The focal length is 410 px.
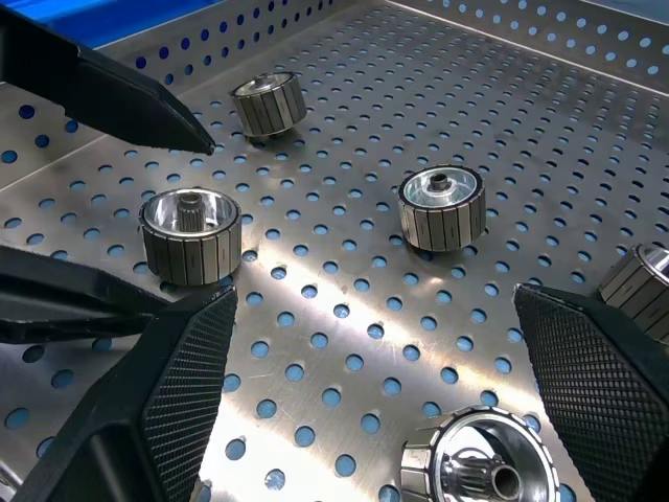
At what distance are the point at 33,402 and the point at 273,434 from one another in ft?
0.260

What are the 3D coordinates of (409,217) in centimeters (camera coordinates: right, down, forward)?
(3.6, -1.6, 18.2)

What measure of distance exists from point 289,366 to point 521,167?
0.184 metres

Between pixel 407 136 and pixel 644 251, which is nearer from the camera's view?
pixel 644 251

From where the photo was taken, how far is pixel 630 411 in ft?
0.209

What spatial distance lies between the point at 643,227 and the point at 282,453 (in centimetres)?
21.8

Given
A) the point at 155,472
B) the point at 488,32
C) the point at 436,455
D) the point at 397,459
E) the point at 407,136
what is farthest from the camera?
the point at 488,32

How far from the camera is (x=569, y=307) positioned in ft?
0.265

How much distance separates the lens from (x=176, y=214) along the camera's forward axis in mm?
167

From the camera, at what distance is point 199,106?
257 millimetres

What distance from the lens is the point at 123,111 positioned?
164 millimetres

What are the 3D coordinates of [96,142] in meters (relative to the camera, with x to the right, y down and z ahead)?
(-0.125, -0.060, 0.223)

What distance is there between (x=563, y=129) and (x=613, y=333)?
251 millimetres

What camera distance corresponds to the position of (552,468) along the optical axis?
113 millimetres

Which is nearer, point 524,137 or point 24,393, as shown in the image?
point 24,393

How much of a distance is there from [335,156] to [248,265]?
0.294 ft

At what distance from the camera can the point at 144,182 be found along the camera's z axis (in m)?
0.208

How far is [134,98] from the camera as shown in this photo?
15.9 cm

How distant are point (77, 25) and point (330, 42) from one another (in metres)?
0.188

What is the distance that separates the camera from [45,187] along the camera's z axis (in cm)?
19.9

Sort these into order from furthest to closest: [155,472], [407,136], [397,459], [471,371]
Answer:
[407,136] → [471,371] → [397,459] → [155,472]

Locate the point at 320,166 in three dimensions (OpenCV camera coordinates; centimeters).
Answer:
(-0.4, -4.7, 22.9)

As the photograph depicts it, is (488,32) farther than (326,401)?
Yes
